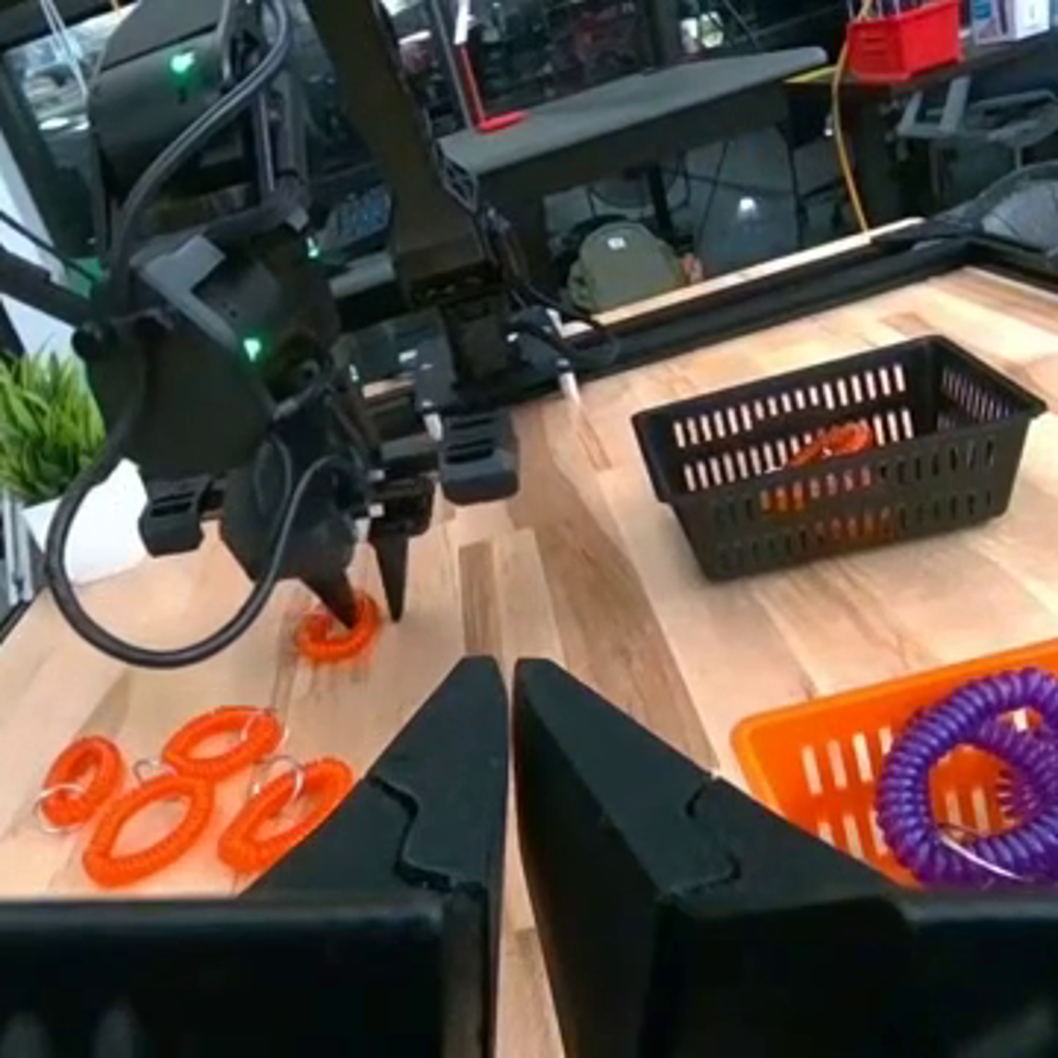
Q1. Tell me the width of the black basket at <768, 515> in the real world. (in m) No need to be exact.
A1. about 0.15 meters

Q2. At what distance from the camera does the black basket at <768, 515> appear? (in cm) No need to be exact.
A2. about 41 centimeters

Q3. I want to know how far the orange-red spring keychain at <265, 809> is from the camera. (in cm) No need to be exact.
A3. about 38 centimeters

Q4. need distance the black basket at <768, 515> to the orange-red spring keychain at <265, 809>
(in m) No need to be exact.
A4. about 0.24 meters

